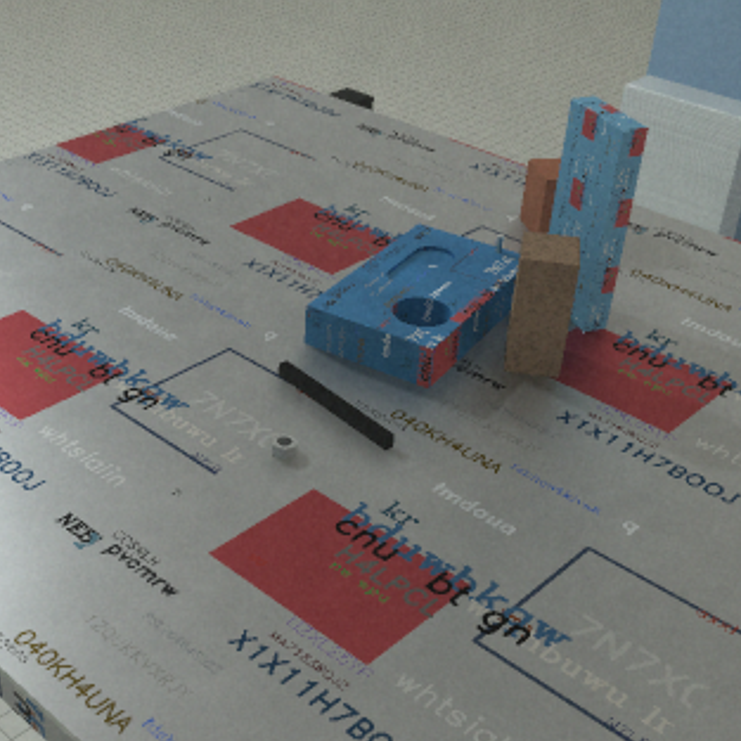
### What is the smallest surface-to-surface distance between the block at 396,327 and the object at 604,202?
~0.4 inches.

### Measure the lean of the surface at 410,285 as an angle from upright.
~85°.

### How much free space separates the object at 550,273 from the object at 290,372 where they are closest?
~6.2 inches.

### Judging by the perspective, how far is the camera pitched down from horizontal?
~32°.

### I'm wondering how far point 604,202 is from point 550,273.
~4.1 inches.

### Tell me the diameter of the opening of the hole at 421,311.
~2.1 inches.

